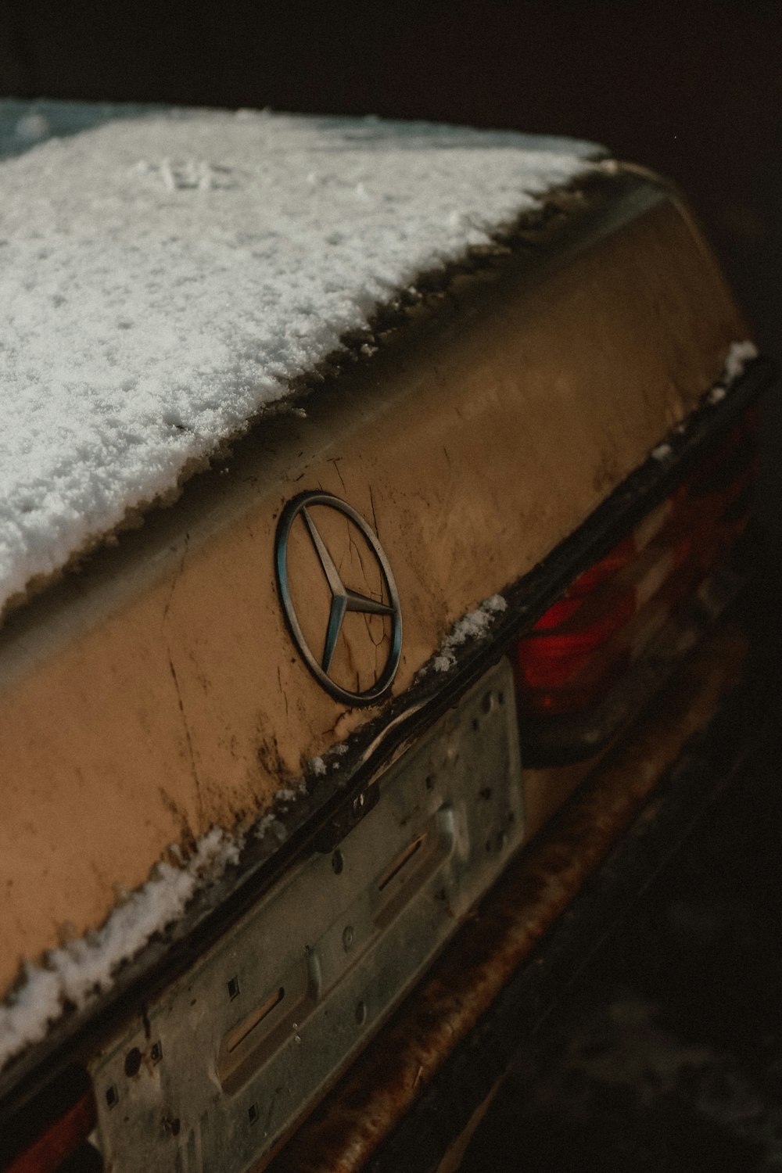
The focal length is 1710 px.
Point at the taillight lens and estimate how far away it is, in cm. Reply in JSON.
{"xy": [638, 586], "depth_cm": 94.6}
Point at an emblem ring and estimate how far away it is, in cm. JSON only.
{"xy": [338, 596], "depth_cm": 74.7}
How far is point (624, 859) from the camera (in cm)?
96.6
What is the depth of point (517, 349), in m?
0.861
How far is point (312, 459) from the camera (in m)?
0.753
